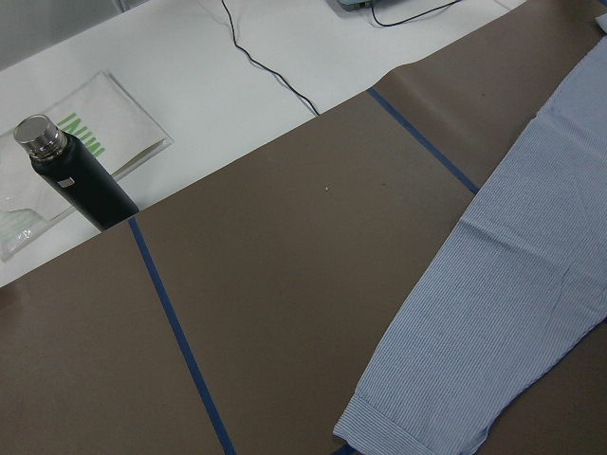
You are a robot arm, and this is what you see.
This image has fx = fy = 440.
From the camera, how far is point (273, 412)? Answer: Around 45.8 centimetres.
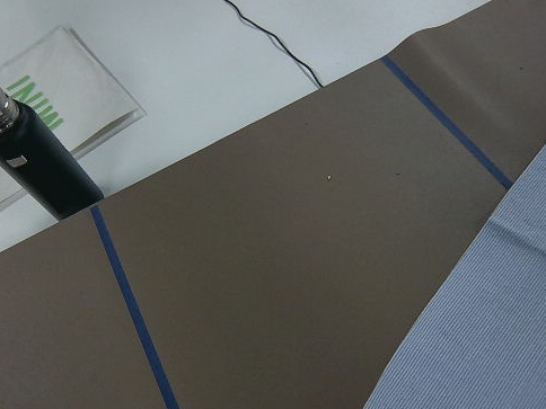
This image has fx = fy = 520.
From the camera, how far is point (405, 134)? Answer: Around 59.9 centimetres.
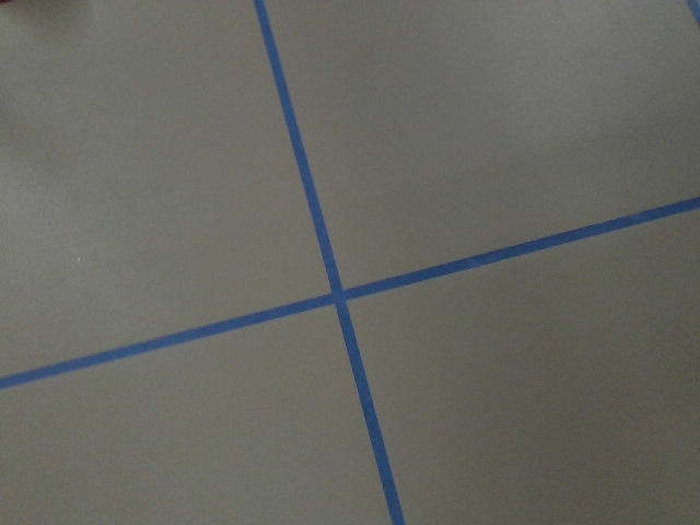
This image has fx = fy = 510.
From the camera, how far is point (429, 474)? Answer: Around 37.6 centimetres.
